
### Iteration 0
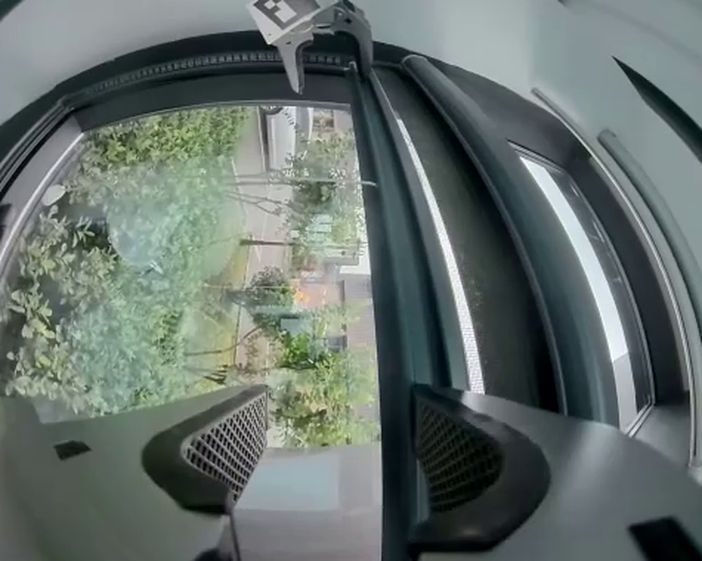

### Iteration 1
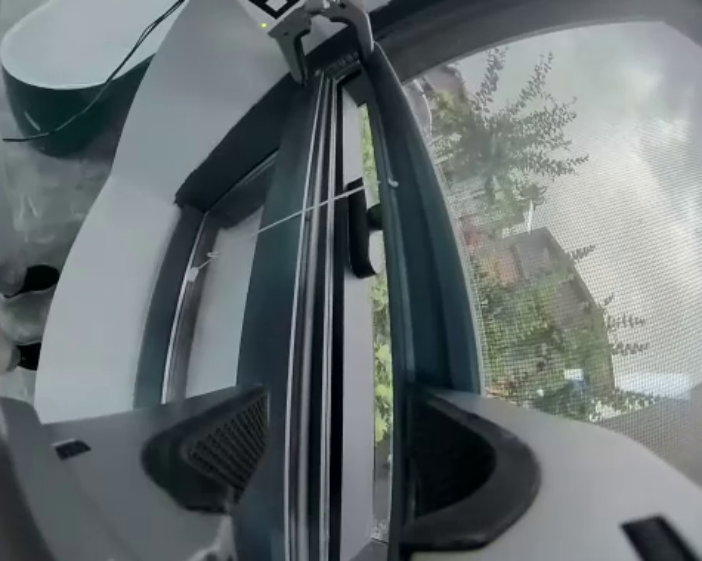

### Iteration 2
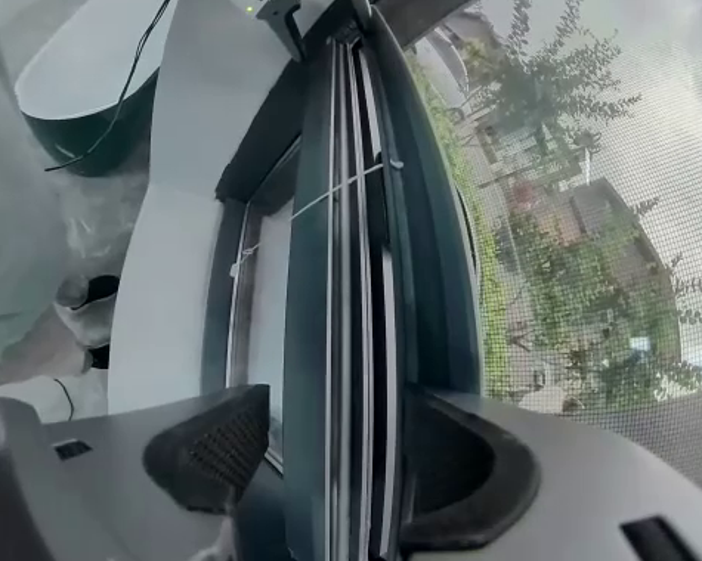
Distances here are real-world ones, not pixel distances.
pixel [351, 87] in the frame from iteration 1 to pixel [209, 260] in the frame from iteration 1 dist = 26.7 in
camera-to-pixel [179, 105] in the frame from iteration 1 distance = 13.7 in
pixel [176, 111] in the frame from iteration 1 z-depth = 14.1 in
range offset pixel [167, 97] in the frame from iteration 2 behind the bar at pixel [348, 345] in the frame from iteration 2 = 8.2 in
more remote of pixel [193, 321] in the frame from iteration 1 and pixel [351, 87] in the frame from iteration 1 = pixel [193, 321] in the frame from iteration 1
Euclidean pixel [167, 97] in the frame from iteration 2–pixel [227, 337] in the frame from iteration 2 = 26.9 in
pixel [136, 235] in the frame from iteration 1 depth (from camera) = 20.7 in
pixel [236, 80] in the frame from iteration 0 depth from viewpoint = 11.4 in
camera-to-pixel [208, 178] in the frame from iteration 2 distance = 23.9 in
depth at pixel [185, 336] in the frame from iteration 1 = 22.6 in
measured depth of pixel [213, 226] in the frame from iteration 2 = 27.8 in
